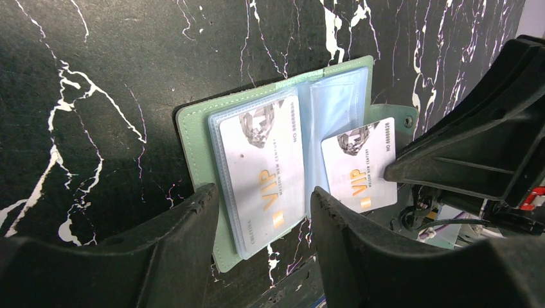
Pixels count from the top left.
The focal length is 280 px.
From the image, the width of the white VIP credit card located at (x=358, y=151) is estimated at 53 mm.
The range from the camera to the white VIP credit card located at (x=358, y=151) is 204 mm.
